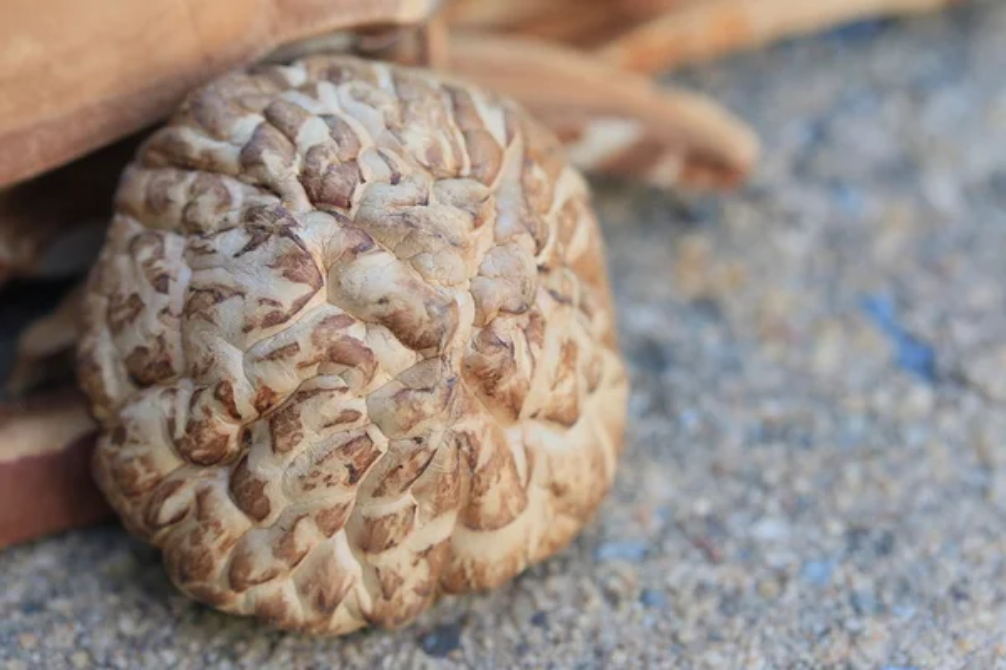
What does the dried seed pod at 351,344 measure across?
4.6 cm
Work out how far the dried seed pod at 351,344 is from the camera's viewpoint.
14.8 cm
